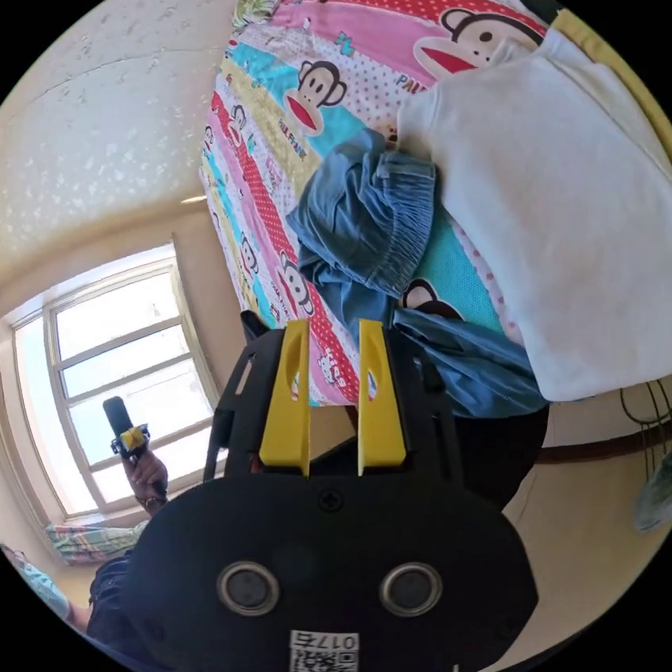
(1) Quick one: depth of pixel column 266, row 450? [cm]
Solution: 6.1 cm.
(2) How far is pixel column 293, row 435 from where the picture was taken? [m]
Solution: 0.066 m.
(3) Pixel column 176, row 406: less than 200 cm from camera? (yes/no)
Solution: Yes.
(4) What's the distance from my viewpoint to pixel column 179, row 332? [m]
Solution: 1.327 m.
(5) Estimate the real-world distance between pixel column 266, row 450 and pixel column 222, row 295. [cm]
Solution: 149.7 cm.
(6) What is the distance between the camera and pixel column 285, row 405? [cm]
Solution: 7.4 cm.
